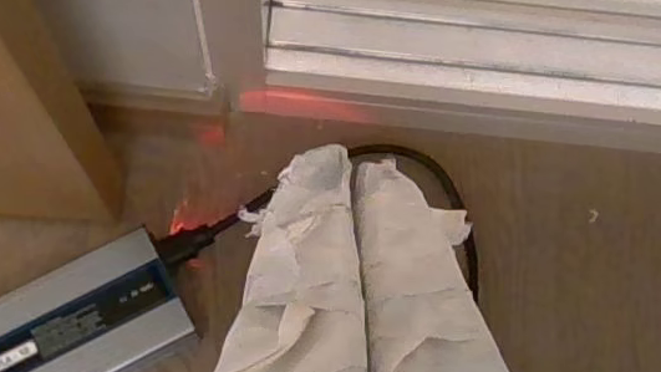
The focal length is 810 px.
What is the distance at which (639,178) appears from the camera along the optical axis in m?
0.821

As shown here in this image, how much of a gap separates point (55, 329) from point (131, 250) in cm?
9.2

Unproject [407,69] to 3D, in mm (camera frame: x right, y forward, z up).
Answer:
(67, 767, 108)

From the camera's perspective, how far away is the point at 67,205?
2.311ft

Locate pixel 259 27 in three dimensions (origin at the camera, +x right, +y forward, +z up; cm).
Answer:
(-6.0, 66.0, 12.7)

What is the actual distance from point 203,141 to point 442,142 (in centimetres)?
23.5

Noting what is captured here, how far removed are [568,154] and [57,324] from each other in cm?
50.9

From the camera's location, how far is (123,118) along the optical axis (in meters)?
0.781

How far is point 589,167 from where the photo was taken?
0.821 meters

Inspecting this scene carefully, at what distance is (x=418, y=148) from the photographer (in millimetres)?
812

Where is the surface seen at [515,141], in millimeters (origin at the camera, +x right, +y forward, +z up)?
(178, 824, 44)

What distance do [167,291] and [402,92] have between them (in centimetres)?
28.5

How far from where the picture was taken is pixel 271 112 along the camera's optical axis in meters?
0.807

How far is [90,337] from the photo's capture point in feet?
2.198

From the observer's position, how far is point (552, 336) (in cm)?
75.9

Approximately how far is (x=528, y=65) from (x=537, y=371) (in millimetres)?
279

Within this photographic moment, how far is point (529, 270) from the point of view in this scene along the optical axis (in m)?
0.779

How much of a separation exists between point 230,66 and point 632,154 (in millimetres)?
406
